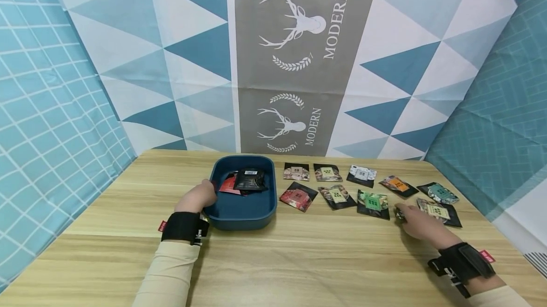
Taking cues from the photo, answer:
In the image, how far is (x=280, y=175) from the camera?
2.153 feet

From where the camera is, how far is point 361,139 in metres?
0.699

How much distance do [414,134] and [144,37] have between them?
0.816 m

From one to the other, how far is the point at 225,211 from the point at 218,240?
3.00 inches

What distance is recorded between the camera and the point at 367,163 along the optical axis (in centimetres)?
72.5

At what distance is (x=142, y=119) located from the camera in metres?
0.662

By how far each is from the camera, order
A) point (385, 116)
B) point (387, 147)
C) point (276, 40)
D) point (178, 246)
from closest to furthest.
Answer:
point (178, 246) < point (276, 40) < point (385, 116) < point (387, 147)

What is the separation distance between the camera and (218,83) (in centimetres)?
59.4

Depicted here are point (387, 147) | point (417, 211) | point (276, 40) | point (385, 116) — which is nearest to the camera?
point (417, 211)

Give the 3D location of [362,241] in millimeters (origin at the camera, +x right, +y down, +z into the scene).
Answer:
(199, 219, 482)

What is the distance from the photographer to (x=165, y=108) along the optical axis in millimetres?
645

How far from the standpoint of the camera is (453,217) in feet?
1.756

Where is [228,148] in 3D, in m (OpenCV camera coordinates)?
(-0.155, -0.020, 0.748)

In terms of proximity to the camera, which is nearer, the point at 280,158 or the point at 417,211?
the point at 417,211

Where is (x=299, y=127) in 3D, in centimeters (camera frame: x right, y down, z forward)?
(8.3, -9.3, 68.1)

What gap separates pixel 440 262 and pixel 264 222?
34.3 cm

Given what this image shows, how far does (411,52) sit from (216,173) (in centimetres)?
60.6

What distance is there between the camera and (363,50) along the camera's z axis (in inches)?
20.67

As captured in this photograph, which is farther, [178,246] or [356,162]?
[356,162]

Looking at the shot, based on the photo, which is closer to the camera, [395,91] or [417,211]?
[417,211]

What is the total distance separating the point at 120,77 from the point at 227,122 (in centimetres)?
30.6

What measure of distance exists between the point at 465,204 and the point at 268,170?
55.1 cm

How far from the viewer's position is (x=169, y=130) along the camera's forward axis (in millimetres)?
697
